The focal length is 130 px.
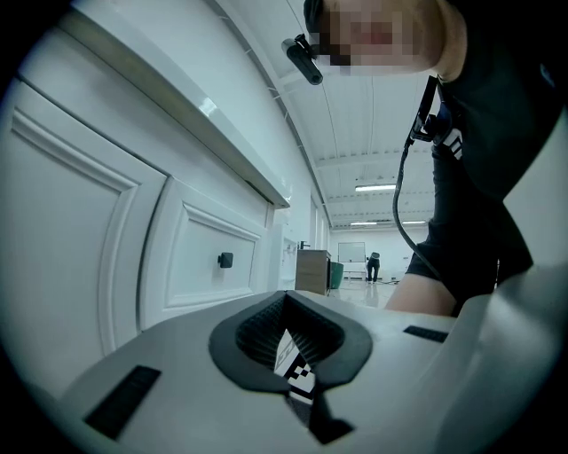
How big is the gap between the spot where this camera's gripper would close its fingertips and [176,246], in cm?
17.6

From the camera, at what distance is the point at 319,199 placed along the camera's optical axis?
170.91 inches

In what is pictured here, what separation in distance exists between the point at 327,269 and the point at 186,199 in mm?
1785

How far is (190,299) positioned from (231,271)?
0.10 meters

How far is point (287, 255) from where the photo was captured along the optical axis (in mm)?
1019

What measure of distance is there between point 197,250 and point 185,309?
0.319ft

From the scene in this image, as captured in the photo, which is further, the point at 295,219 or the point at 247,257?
the point at 295,219

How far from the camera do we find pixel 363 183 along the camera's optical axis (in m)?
3.56

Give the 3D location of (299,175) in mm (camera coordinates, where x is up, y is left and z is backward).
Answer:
(983, -284, -2428)

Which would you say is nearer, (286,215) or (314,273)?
(286,215)

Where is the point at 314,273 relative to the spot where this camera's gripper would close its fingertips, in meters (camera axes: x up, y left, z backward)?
(-0.515, -0.357, -1.447)

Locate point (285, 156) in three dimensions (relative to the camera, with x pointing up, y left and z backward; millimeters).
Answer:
(1030, -12, -1819)

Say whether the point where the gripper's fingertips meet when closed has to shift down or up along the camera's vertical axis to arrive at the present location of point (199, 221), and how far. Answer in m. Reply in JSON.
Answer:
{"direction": "up", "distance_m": 0.063}

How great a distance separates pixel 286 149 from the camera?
187.1cm

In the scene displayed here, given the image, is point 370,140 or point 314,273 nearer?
point 314,273

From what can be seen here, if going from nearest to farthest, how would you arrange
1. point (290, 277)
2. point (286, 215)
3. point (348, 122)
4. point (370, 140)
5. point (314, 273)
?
point (290, 277) < point (286, 215) < point (314, 273) < point (348, 122) < point (370, 140)

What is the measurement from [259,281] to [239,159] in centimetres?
32.3

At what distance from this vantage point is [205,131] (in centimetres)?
18.5

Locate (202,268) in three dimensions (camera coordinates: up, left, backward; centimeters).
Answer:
(-7.3, 14.3, -20.9)

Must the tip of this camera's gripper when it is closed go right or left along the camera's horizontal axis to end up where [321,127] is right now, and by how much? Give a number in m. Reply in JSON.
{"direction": "right", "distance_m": 0.693}

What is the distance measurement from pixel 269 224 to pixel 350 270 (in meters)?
6.11

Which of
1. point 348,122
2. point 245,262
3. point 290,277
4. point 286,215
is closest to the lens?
point 245,262

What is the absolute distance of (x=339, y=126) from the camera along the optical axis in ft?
6.75

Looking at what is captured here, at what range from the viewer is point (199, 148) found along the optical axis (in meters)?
0.20

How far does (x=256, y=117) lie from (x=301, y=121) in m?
1.37

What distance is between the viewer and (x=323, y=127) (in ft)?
7.01

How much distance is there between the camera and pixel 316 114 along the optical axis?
75.11 inches
